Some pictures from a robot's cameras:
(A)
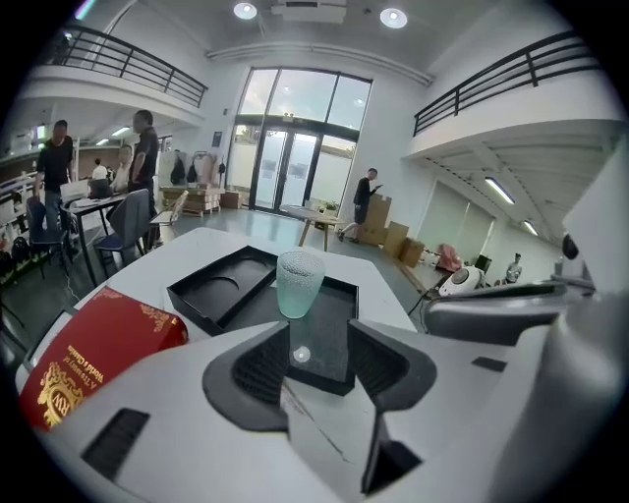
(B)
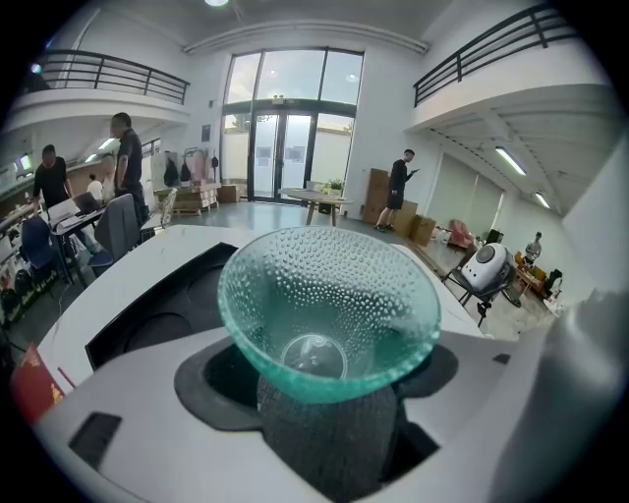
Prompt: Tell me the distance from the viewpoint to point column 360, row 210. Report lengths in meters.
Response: 3.48 m

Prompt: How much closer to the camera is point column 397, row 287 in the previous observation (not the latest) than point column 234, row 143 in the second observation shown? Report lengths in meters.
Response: 0.93 m

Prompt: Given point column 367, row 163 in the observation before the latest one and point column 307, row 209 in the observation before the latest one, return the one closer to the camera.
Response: Point column 307, row 209 in the observation before the latest one

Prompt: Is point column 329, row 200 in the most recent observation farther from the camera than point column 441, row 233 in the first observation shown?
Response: No

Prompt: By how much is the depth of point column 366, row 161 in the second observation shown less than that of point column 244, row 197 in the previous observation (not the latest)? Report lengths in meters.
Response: 0.78 m

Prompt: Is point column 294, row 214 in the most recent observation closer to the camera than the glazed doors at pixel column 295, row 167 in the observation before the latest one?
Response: Yes

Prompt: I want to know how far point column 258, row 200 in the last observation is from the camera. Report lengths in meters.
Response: 3.70 m

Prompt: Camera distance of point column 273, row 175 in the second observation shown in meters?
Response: 3.46 m

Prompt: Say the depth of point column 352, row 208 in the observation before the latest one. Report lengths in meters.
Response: 3.60 m

